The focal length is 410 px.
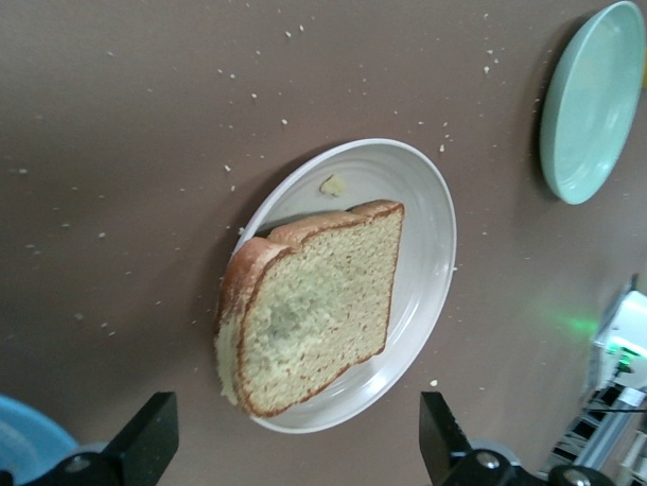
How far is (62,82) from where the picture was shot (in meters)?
0.160

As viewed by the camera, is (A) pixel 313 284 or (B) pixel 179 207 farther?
(A) pixel 313 284

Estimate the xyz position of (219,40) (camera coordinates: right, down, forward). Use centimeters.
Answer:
(-4.9, -9.5, 19.3)

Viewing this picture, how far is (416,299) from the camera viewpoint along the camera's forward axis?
1.098 feet

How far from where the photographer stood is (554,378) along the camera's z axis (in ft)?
2.221

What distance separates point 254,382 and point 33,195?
0.419 feet

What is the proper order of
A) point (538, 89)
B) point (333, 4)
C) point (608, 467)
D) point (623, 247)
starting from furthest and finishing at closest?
point (608, 467)
point (623, 247)
point (538, 89)
point (333, 4)

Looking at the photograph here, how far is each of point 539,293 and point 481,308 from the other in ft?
0.479

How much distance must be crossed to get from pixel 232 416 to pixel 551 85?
39.3 centimetres

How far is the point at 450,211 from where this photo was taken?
30.1cm

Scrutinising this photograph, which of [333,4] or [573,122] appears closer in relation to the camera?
[333,4]

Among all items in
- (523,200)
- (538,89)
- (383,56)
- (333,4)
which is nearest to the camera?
(333,4)

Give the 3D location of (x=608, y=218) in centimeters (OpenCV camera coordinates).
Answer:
(43.3, -3.8, 61.7)

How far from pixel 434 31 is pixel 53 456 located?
0.320m

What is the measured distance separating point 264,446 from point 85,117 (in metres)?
0.236

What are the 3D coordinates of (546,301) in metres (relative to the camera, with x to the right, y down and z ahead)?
(0.303, 0.080, 0.552)

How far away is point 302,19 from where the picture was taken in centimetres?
21.6

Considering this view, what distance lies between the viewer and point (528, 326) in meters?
0.536

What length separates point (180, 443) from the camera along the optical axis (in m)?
0.243

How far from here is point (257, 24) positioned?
0.661ft

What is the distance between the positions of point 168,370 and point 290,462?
0.143 meters

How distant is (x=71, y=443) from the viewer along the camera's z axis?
17.8 cm

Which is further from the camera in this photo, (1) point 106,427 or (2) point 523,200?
(2) point 523,200
